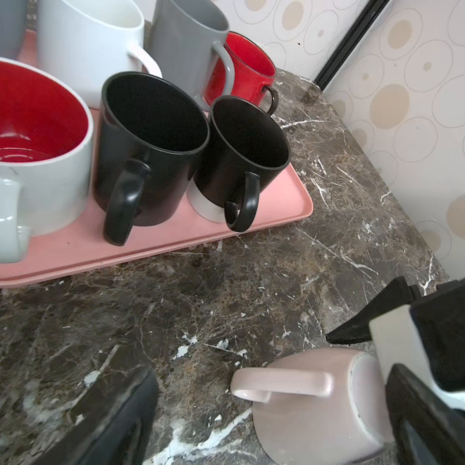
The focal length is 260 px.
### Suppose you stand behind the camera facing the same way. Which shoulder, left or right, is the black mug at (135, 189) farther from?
right

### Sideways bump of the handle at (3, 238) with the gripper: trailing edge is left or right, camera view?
right

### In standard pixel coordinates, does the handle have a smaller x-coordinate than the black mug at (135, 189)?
yes

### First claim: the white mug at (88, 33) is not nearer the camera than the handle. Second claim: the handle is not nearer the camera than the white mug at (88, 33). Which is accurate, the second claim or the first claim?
the first claim

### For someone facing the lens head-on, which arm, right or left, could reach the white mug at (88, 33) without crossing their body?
right

